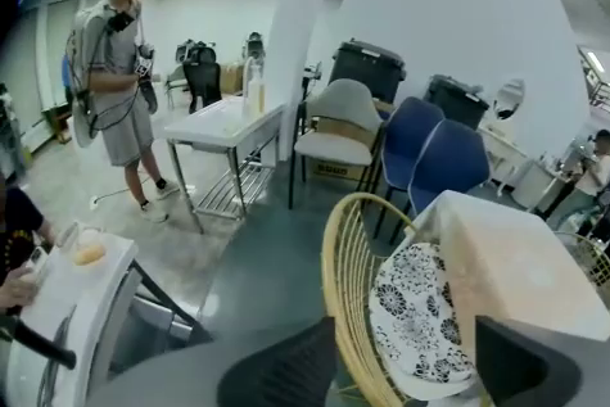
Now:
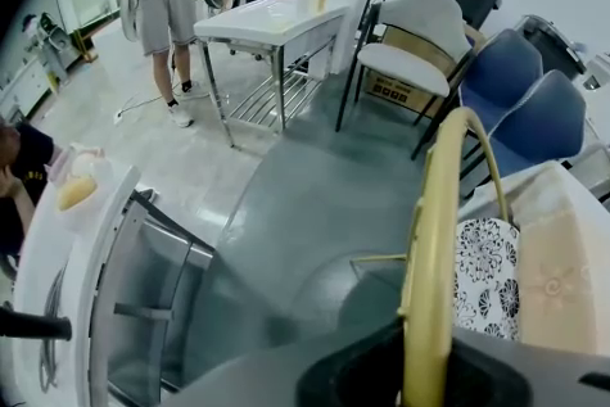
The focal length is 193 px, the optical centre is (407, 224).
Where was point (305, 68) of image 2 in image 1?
[258, 158]
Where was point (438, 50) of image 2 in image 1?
[359, 128]
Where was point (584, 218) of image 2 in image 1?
[477, 223]
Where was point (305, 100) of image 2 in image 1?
[261, 186]
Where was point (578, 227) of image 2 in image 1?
[467, 232]
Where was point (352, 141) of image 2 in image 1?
[306, 215]
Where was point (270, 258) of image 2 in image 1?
[246, 325]
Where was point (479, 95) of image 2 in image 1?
[399, 156]
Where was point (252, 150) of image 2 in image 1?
[220, 235]
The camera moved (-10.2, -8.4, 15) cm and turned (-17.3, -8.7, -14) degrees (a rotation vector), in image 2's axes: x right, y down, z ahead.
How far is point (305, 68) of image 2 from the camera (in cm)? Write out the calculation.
Match in image 1: (258, 158)
Lens distortion: too large to triangulate
Estimated depth: about 104.6 cm
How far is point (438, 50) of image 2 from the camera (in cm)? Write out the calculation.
Match in image 1: (359, 128)
Lens distortion: too large to triangulate
Estimated depth: about 79.4 cm
